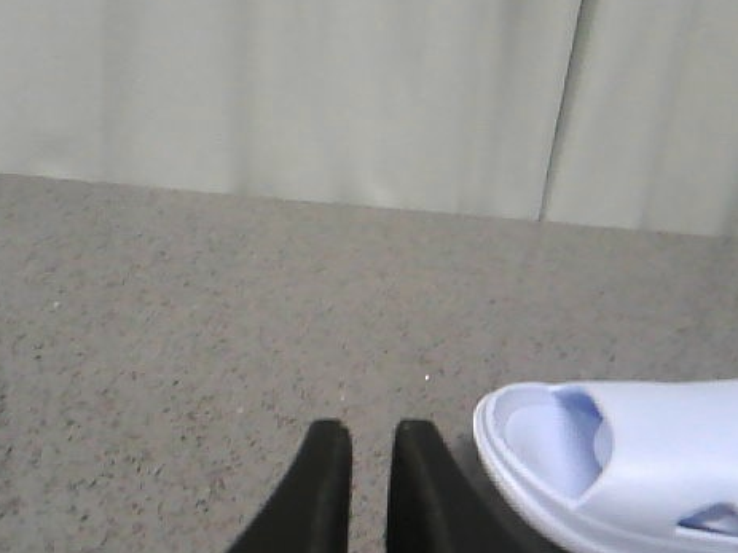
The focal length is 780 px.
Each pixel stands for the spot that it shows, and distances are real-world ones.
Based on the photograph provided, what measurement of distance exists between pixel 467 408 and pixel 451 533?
12.61 inches

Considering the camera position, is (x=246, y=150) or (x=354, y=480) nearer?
(x=354, y=480)

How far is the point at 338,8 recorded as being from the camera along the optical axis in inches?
22.54

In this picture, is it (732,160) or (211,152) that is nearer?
(211,152)

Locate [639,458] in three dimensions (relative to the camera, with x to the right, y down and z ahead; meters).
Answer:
(0.102, 0.068, 0.299)

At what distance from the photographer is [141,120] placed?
1.919 feet

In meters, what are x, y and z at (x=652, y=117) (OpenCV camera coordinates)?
(0.235, -0.132, 0.649)

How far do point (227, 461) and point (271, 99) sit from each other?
1.103 ft

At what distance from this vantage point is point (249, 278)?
491 millimetres

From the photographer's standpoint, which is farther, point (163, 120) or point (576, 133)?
point (576, 133)

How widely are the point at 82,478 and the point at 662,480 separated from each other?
0.727 feet

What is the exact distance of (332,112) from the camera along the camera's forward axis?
607 millimetres

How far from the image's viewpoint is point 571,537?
301mm

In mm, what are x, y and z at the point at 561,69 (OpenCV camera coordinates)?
(153, -164, 618)

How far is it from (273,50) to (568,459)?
0.39 metres

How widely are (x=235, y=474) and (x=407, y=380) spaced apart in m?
0.12

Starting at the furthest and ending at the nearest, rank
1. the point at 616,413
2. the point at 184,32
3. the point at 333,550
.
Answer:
1. the point at 184,32
2. the point at 616,413
3. the point at 333,550

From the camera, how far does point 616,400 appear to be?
327 millimetres

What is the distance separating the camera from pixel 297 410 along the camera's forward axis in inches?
14.76

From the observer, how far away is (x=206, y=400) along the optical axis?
37.1cm

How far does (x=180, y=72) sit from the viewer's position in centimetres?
57.4

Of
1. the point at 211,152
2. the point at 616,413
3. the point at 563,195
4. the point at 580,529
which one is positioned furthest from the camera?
the point at 563,195

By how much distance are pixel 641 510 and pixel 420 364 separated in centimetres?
16.0
